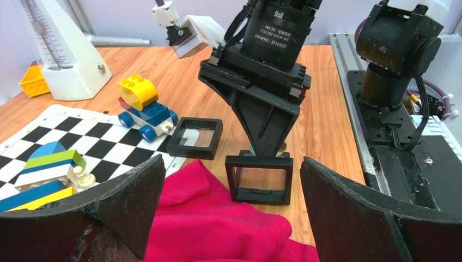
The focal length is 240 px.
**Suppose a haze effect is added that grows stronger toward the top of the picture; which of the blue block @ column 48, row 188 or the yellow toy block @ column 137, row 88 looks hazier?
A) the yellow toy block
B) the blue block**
A

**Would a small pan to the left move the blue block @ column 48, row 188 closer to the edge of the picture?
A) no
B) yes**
A

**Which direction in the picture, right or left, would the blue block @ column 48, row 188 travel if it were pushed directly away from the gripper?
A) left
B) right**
A

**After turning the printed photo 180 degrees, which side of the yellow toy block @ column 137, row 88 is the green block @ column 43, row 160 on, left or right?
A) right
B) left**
A

